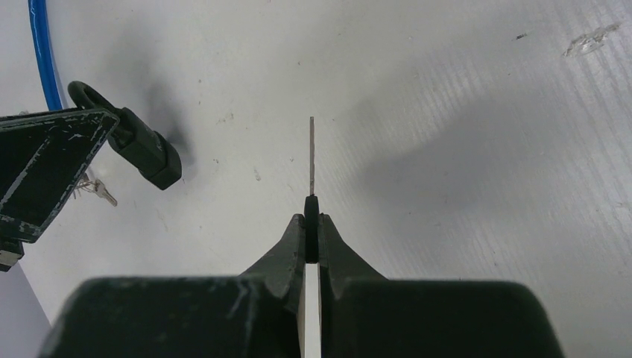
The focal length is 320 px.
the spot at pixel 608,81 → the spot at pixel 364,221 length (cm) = 13.2
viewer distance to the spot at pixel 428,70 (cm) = 16.0
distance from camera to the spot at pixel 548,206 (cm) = 14.9
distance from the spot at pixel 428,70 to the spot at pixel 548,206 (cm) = 8.6
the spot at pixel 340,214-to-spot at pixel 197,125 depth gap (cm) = 4.8
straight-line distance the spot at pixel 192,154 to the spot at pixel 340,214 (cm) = 14.2
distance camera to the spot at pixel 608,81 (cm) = 12.7
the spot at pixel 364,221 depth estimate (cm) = 20.2
